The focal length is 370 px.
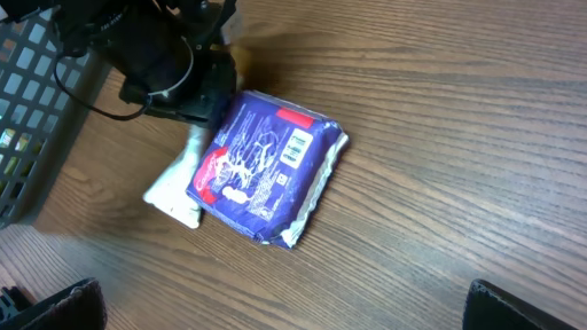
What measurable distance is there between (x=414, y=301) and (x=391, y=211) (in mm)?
79

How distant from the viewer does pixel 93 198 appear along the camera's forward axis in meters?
0.528

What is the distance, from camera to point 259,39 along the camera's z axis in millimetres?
458

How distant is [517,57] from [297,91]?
0.212 meters

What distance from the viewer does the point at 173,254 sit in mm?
443

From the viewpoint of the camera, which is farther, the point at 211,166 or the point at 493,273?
the point at 211,166

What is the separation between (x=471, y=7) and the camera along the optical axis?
0.355 m

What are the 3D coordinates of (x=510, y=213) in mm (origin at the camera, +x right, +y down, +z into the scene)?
(175, 39, 304)

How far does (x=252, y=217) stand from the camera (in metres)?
0.339

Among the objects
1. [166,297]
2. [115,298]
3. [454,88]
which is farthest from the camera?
[115,298]

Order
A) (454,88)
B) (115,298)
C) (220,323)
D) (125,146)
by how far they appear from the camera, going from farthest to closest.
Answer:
(125,146) > (115,298) > (220,323) > (454,88)

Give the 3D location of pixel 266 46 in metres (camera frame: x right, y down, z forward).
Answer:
(-0.033, -0.145, 0.451)

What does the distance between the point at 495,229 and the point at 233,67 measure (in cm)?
26.7

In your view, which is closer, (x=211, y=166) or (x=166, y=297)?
(x=211, y=166)

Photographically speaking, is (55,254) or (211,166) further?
(55,254)

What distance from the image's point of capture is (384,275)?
0.335 meters

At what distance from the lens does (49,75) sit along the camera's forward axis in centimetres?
48.9

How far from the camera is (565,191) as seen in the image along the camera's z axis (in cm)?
29.2

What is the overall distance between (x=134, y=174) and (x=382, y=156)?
33.5 centimetres

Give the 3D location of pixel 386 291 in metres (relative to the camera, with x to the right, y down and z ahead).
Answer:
(0.082, 0.112, 0.331)

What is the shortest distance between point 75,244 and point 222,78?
36.8 centimetres

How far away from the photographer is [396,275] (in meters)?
0.332

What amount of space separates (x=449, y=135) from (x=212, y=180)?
22.7cm
